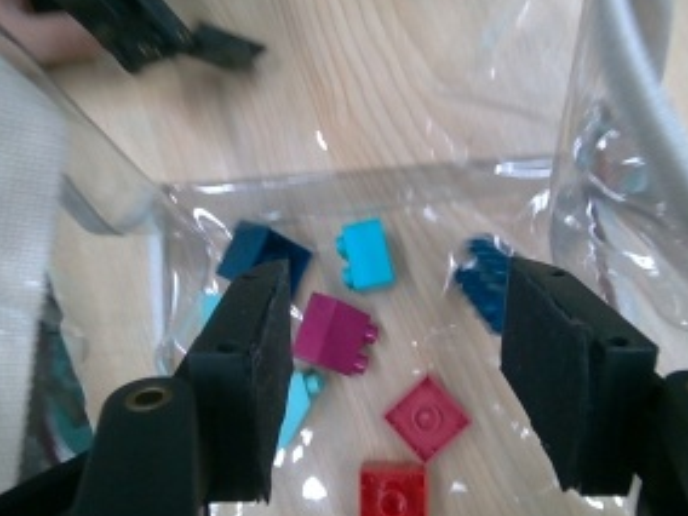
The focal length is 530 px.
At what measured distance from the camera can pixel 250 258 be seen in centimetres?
26.0

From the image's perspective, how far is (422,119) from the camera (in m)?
0.29

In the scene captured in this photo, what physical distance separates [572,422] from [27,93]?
0.542 feet

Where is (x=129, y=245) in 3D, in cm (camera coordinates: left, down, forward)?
(11.9, -0.7, 29.4)

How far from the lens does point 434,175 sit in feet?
0.93

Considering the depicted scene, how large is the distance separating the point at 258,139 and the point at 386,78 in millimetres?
79

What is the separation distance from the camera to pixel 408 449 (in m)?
0.26

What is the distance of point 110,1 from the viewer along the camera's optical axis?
242 millimetres

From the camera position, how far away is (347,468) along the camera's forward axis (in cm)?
26.5

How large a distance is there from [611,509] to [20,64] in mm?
303

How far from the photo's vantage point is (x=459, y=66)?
291mm

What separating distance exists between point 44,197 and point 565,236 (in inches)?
9.20

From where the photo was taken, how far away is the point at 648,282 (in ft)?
0.87

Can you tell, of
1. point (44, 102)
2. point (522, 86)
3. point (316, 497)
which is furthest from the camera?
point (522, 86)

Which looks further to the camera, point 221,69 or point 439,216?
point 221,69

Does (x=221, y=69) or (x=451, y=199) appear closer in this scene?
(x=451, y=199)

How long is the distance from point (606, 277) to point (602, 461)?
21.5 cm

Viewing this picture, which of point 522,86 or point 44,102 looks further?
point 522,86

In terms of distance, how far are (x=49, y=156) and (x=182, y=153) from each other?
142 mm

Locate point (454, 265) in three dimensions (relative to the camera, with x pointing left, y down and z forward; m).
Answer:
(-0.058, 0.004, 0.275)

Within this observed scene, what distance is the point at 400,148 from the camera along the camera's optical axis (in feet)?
0.94

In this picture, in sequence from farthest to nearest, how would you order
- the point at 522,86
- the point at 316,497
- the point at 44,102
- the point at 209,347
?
the point at 522,86 → the point at 316,497 → the point at 44,102 → the point at 209,347

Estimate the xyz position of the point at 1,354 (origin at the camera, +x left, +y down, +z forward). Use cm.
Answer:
(10.2, 2.9, 15.8)
